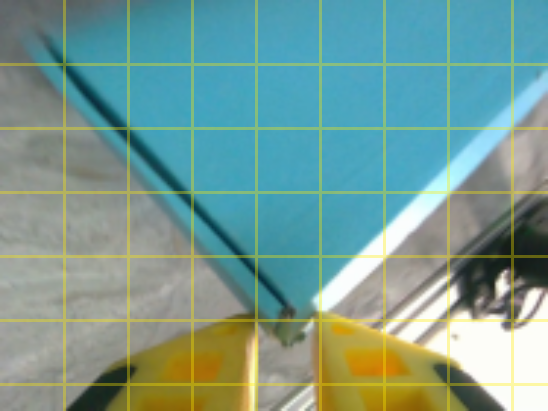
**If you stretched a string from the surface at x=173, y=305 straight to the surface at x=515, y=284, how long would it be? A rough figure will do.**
37 cm

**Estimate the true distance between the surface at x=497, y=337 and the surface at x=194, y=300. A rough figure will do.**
39 cm

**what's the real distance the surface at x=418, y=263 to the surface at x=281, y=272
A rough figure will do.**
25 cm

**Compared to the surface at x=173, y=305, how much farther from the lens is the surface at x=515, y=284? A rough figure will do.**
19 cm

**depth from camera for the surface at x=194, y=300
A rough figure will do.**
18 cm

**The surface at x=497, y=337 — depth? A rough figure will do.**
40 cm

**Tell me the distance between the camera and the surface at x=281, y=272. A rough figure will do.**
8 cm

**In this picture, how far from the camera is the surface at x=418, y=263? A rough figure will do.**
29 cm

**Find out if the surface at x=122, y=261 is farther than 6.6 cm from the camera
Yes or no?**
yes

